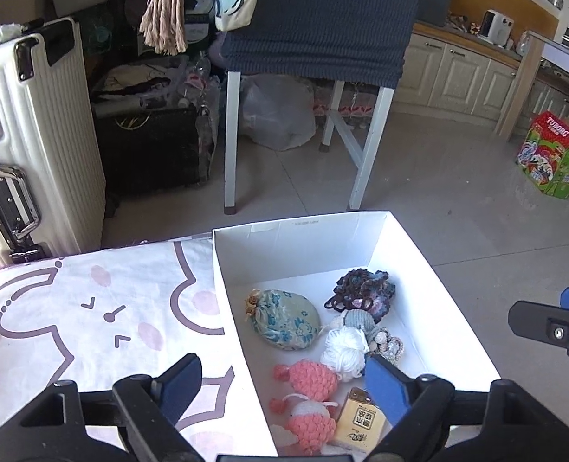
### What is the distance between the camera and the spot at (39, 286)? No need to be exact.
That's 46 cm.

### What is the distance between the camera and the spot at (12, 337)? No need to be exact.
That's 38 cm.

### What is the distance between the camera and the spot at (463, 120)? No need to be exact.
That's 191 cm.

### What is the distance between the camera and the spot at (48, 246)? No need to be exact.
That's 47 cm.

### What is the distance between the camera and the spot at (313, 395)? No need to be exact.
That's 35 cm.

